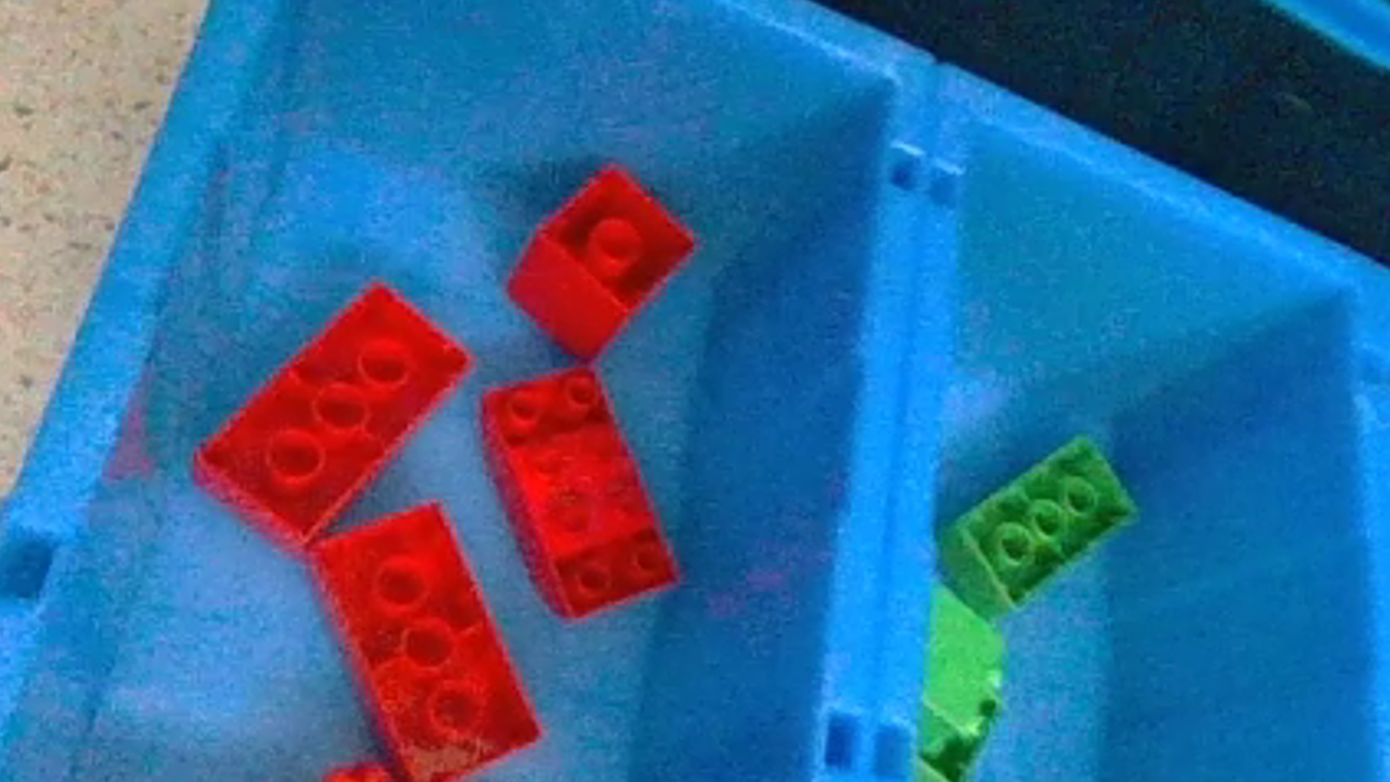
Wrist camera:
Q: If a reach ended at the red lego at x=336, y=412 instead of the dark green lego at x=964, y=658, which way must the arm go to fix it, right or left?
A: right
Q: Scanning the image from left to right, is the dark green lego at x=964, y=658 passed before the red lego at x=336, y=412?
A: no
